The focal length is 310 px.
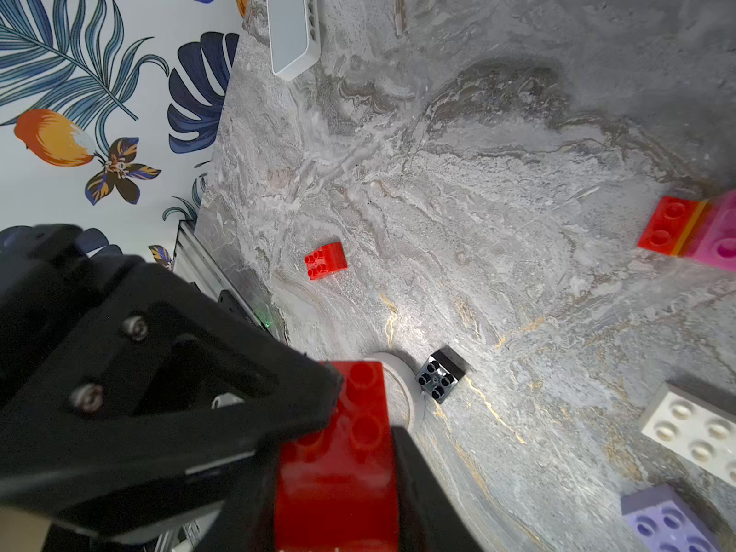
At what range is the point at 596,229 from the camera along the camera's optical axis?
0.789ft

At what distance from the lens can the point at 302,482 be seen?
77 millimetres

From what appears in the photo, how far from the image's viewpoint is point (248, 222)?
18.84 inches

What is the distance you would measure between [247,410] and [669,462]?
288mm

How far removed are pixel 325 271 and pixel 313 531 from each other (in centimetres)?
30.1

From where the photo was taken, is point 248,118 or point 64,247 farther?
point 248,118

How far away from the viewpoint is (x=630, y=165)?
0.228 m

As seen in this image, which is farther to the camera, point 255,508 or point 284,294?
point 284,294

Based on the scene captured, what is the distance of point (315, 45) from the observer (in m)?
0.364

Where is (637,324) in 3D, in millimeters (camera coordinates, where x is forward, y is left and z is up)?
(232, -185, -31)

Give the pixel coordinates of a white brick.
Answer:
[724,444]

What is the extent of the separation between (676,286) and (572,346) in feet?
0.232

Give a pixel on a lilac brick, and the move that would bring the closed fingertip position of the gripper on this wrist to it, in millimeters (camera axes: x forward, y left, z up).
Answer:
(666,523), offset (118, -193, -95)

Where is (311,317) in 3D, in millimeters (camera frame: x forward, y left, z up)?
(412, 78, -51)

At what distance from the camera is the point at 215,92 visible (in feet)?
1.756

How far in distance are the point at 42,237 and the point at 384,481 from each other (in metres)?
0.112

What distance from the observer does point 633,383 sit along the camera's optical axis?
0.236m

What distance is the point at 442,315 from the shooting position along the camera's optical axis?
0.309m

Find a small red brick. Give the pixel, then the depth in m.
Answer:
(324,260), 0.368 m

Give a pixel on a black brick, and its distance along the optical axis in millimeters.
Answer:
[439, 377], 290 millimeters

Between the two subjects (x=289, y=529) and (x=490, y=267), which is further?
(x=490, y=267)

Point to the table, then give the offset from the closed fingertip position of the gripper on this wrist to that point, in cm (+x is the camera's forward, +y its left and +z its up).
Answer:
[485,215], offset (18.5, -11.0, 9.9)
